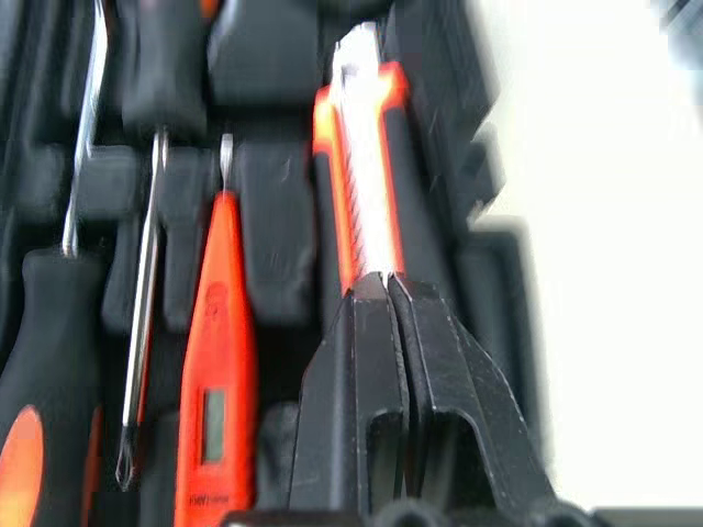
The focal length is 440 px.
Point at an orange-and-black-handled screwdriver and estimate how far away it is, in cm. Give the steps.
Location: (218, 390)
Opposite edges: (190, 330), (253, 332)
Size in pixels = √((253 − 190)² + (332 − 330)²) = 63 px
True size ≈ 1.5 cm
Distance = focal length × true size / size in pixels = 440 × 1.5 / 63 = 10.5 cm
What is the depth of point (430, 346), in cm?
6.6
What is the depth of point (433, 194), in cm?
12.0
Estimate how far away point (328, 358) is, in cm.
6.6
